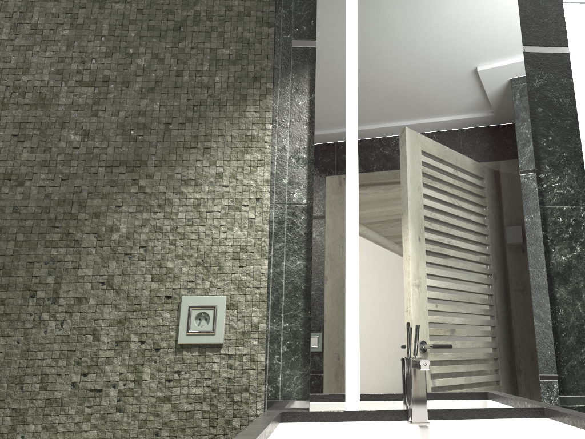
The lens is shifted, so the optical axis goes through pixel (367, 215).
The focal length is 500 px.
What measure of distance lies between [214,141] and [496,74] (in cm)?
92

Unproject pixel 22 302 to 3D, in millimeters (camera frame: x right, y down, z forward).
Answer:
(-954, 240, 1380)

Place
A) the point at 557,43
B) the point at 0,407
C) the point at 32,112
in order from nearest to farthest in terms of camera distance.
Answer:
1. the point at 0,407
2. the point at 32,112
3. the point at 557,43

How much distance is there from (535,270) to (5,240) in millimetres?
1522

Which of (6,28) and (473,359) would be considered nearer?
(473,359)

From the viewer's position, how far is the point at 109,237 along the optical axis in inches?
56.7

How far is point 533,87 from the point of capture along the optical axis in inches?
65.3

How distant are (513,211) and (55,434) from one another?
1.39 metres

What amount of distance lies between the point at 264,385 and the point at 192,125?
81cm

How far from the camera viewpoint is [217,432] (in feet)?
4.34

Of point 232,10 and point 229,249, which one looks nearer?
point 229,249

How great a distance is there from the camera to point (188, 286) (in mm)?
1420

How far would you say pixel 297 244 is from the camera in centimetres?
147

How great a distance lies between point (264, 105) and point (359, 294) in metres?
0.67

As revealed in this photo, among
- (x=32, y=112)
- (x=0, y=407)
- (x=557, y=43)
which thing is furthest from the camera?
(x=557, y=43)

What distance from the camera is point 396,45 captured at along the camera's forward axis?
5.30 ft

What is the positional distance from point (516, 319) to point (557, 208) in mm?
386

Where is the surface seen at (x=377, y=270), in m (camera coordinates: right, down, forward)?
(0.03, 0.15, 1.42)

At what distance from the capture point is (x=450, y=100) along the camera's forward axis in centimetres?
158

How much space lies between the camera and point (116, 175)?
1492 millimetres

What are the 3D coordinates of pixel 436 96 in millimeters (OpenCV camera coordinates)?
(218, -377, 1577)

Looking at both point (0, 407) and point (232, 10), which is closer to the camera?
point (0, 407)

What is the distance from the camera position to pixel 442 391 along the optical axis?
134 centimetres
